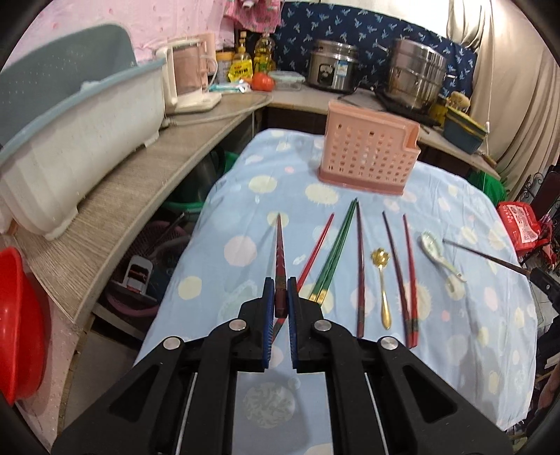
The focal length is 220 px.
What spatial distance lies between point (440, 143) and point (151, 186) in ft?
2.989

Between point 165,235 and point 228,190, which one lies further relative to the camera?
point 165,235

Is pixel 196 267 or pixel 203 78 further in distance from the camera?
pixel 203 78

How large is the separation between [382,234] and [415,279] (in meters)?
0.093

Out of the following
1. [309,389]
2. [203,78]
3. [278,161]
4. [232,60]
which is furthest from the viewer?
[232,60]

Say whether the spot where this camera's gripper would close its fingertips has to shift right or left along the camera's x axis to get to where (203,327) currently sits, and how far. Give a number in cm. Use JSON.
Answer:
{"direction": "left", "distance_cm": 8.5}

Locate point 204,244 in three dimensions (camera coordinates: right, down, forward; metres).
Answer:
(-0.107, 0.024, 0.291)

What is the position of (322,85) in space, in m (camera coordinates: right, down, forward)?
(0.193, -0.644, 0.813)

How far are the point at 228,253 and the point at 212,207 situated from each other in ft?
0.359

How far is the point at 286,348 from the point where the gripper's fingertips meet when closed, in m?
0.118

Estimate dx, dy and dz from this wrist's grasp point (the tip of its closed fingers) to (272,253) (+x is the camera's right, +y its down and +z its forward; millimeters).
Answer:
(-10, 0, 157)

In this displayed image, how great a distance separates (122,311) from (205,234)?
12.91 inches

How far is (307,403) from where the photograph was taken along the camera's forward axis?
0.527 ft

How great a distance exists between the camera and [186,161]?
32.9 cm

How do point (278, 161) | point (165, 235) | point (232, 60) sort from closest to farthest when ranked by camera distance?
point (278, 161) < point (165, 235) < point (232, 60)

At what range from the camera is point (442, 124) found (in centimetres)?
74.7

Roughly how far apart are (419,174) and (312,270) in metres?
0.386

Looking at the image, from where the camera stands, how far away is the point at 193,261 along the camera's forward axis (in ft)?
0.893

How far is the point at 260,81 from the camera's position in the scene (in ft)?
2.333

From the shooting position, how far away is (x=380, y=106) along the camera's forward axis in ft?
2.585

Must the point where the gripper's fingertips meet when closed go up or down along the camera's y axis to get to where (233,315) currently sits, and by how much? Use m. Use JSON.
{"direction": "down", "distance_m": 0.065}

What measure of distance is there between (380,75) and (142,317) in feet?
4.987

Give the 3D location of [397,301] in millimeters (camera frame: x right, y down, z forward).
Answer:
(156, 98, 243)

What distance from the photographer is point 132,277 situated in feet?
1.504

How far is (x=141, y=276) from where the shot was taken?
478 mm

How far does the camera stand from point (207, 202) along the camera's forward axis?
380mm

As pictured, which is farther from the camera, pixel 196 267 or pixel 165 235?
pixel 165 235
